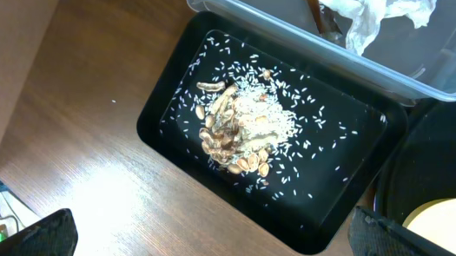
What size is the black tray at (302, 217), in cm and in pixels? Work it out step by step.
True size ≈ 28.3 cm
Edge pixels: (169, 59), (365, 189)
Size in pixels = √((365 − 169)² + (189 − 59)²) = 235 px
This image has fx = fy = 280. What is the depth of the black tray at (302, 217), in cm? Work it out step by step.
Depth = focal length × true size ÷ size in pixels = 280 × 28.3 ÷ 235 = 33.7 cm
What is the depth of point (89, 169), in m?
0.454
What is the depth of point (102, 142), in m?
0.447
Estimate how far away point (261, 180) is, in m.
0.356
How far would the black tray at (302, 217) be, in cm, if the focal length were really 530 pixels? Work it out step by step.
Depth = focal length × true size ÷ size in pixels = 530 × 28.3 ÷ 235 = 63.8 cm
